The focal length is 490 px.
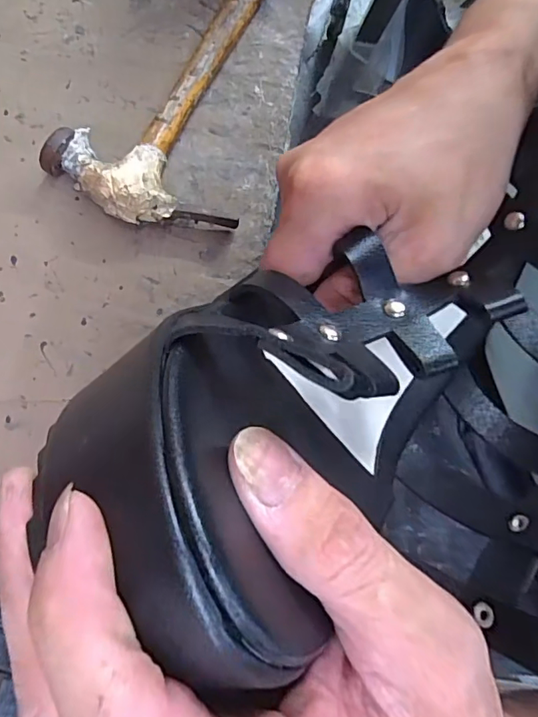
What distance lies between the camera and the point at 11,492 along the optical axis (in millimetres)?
128

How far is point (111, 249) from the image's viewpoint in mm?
319

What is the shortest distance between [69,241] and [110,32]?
0.174 meters

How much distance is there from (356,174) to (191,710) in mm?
139

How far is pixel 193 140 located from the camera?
12.89 inches

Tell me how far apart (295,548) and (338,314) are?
68 mm

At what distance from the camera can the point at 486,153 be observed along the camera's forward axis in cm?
16.7

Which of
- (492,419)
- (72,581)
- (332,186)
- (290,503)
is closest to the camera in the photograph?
(72,581)

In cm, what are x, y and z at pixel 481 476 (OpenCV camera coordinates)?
(6.9, 3.4, 19.8)

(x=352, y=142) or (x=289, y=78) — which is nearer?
(x=352, y=142)

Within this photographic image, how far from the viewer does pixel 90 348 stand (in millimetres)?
317

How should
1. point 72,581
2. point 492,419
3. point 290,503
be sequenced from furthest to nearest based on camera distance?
point 492,419
point 290,503
point 72,581

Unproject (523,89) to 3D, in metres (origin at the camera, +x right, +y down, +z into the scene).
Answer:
(0.090, -0.097, 0.173)

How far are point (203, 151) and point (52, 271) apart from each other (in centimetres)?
13.9

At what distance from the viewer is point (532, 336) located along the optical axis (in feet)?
0.743

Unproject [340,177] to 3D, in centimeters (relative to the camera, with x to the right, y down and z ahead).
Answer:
(2.4, -6.1, 15.8)

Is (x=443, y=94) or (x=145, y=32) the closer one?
(x=443, y=94)

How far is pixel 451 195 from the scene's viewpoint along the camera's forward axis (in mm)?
163

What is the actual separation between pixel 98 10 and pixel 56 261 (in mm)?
210

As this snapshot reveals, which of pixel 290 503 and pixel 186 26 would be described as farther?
pixel 186 26

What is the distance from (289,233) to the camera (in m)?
0.173

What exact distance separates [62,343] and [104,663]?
252 millimetres

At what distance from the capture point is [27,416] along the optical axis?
0.309 meters
